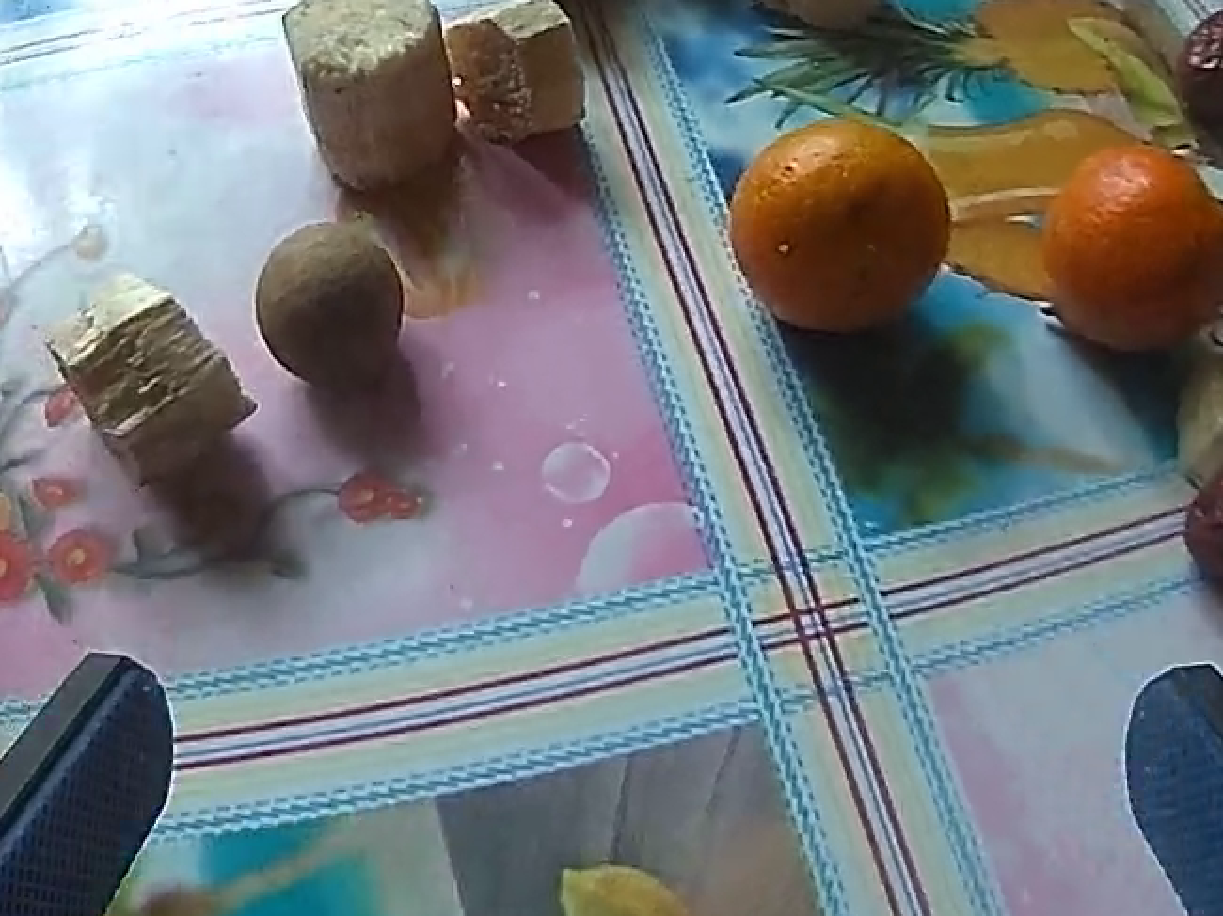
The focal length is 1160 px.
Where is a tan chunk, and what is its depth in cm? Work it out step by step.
Location: (364, 38)
Edge pixels: (303, 97), (447, 60)
Size in pixels = sqrt((447 - 303)^2 + (97 - 60)^2) = 149 px
Physical size ≈ 2.5 cm
Distance = focal length * physical size / size in pixels = 1160 * 2.5 / 149 = 19.5 cm
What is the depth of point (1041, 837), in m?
0.15
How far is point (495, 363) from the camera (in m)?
0.18
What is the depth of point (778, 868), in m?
0.14
